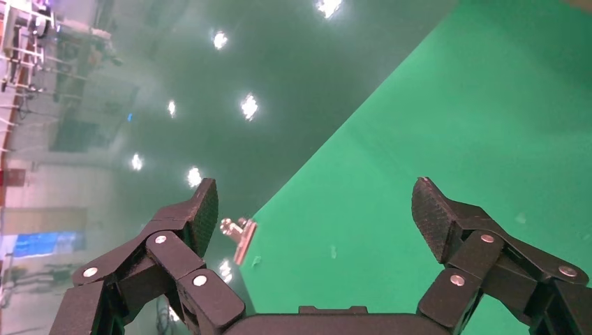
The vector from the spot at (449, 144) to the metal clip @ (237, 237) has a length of 33.8cm.
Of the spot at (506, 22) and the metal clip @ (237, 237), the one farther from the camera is the metal clip @ (237, 237).
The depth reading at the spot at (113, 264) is 9.5cm.
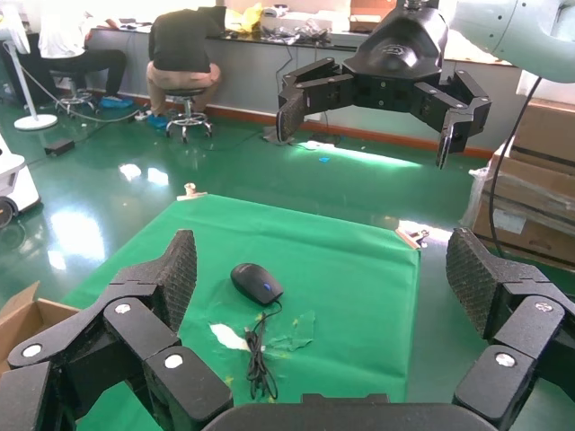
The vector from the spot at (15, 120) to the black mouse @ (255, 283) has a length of 305.8cm.
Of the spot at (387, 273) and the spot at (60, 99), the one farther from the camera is the spot at (60, 99).
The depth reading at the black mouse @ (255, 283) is 67.9cm.
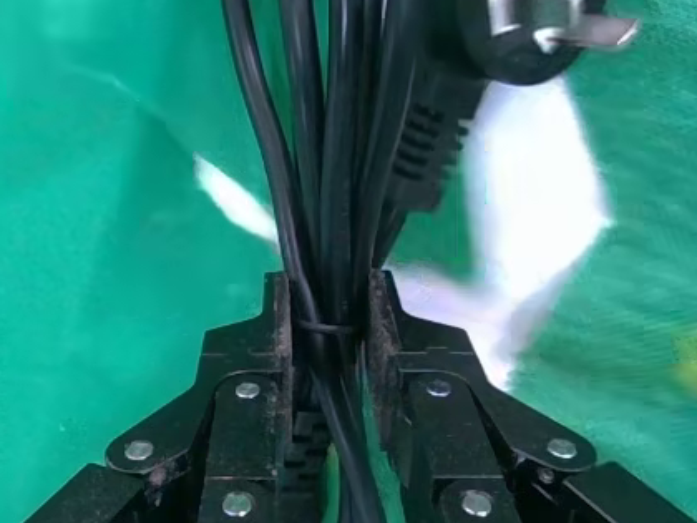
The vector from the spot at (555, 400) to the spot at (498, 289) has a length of 3.0cm.
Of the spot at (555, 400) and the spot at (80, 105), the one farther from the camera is the spot at (80, 105).
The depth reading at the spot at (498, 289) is 17.9cm.
